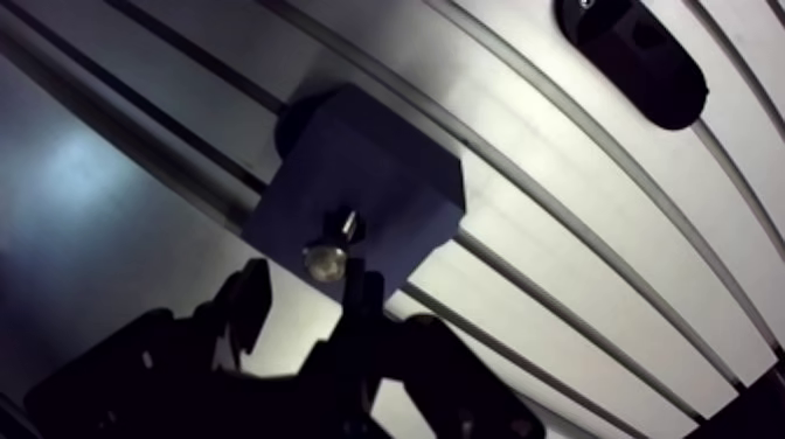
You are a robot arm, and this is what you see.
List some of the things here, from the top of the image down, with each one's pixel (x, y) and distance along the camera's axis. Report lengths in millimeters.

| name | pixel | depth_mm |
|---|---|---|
| black oval part | [622, 39] | 183 |
| dark blue block | [345, 147] | 179 |
| metal bolt | [349, 225] | 189 |

